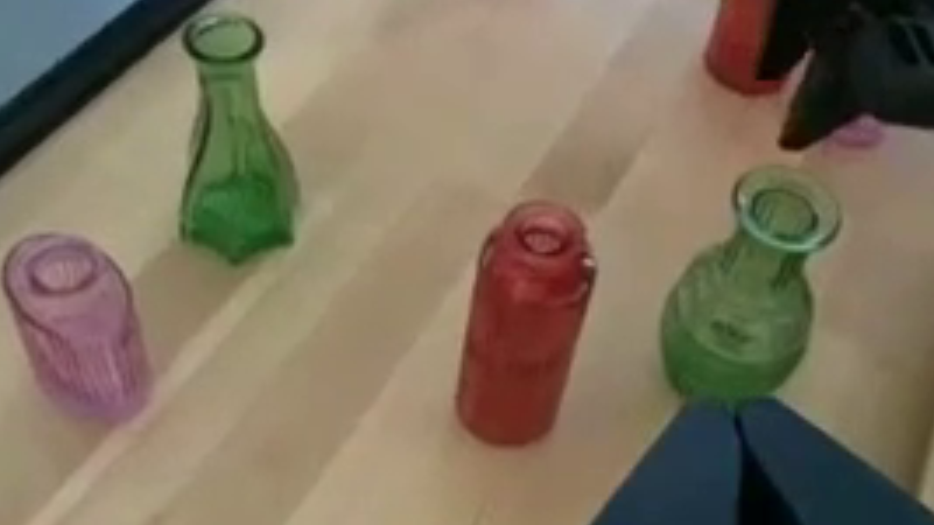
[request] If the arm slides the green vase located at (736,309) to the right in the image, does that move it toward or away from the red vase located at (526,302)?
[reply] away from
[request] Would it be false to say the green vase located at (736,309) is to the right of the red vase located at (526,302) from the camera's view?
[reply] no
